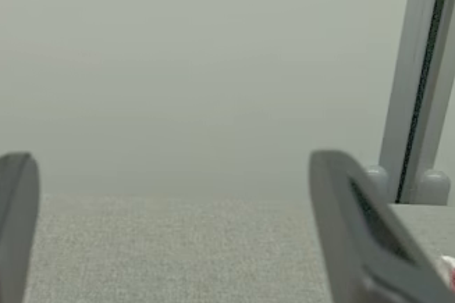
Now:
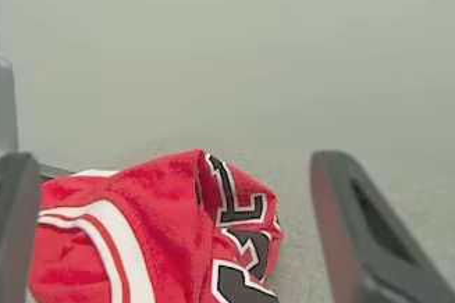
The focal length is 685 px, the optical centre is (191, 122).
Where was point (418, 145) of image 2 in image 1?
[81, 151]
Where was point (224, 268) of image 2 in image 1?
out of view
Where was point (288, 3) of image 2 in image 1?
out of view
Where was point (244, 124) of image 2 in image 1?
out of view
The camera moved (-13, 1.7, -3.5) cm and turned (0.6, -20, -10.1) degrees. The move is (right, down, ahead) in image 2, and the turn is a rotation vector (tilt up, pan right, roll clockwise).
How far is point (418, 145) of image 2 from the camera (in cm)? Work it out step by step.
Match in image 1: (81, 151)
Lens distortion: small
With the camera's turn undone = (81, 151) rotated by (-0.6, 20, 10.1) degrees = (317, 160)
Parallax in x = 317 − 418 = -101 px
Pixels from centre = 317 − 191 = 126 px
Depth = (focal length × move right − pixels from centre × move ahead) ÷ parallax = (685 × (-13) − 126 × (-3.5)) ÷ (-101) = (-8905 − (-441)) ÷ (-101) = -8464 ÷ (-101) = 83.8 cm
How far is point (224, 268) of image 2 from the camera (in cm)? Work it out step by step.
Match in image 1: out of view, so can't triangulate
Estimated depth ≈ 29.5 cm
